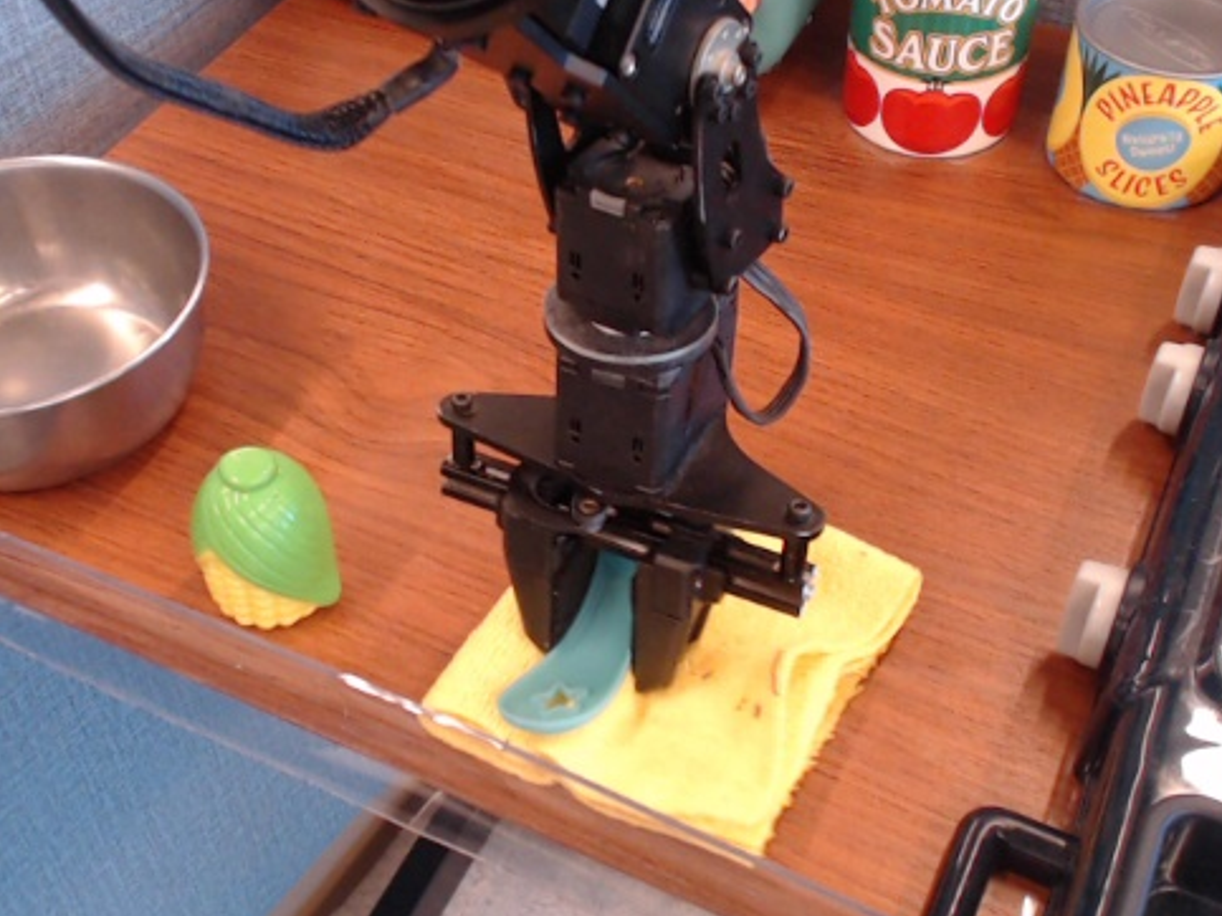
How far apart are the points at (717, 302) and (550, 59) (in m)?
0.101
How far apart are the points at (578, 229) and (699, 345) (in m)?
0.037
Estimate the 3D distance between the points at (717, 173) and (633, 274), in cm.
3.2
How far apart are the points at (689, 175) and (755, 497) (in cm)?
8.2
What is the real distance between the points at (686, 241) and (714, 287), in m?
0.013
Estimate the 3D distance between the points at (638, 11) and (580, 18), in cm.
1.6
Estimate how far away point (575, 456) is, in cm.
36.9
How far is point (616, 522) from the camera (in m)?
0.386
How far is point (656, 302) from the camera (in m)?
0.330
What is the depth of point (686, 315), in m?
0.342
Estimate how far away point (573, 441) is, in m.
0.366
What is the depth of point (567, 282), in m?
0.340
